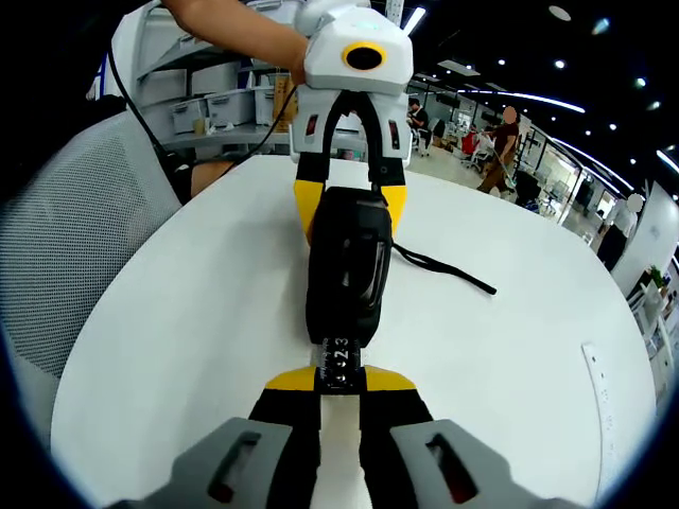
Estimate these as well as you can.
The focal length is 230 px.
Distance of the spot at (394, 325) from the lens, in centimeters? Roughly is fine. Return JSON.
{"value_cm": 16}
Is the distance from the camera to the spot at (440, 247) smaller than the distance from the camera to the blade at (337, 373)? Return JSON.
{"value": false}
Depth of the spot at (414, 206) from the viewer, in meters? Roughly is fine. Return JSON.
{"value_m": 0.33}
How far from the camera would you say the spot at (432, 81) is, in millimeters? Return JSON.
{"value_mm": 4002}
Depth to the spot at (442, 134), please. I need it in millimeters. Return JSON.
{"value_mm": 4505}
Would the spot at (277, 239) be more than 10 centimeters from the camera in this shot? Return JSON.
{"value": true}
